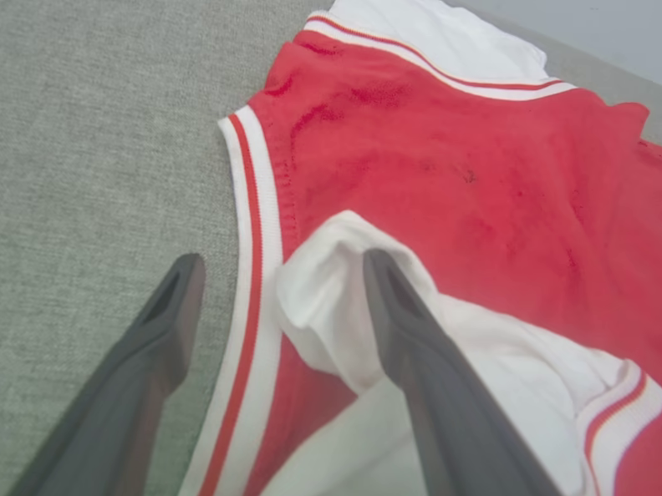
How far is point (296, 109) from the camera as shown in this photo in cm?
16.0

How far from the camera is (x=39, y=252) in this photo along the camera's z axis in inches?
4.51

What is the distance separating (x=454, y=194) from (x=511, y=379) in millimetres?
77

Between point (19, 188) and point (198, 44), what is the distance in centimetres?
10.0

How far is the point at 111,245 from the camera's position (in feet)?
0.403

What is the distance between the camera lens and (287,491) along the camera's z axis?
0.097m

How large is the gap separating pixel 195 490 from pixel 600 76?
14.82 inches

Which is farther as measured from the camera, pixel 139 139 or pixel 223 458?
pixel 139 139

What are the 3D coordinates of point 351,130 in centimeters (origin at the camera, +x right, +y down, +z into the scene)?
(0.8, -4.9, 16.9)

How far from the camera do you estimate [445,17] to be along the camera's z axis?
26.1 cm

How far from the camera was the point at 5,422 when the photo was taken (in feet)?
0.312

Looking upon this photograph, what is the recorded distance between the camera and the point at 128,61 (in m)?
0.158

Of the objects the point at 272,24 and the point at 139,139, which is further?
the point at 272,24

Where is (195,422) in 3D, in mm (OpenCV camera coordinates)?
(-37, 48, 111)

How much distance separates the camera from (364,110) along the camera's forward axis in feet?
0.577

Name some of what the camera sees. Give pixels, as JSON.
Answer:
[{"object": "white sleeve", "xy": [347, 314]}]

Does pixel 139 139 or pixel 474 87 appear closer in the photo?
pixel 139 139

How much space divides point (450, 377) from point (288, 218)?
8.5 cm
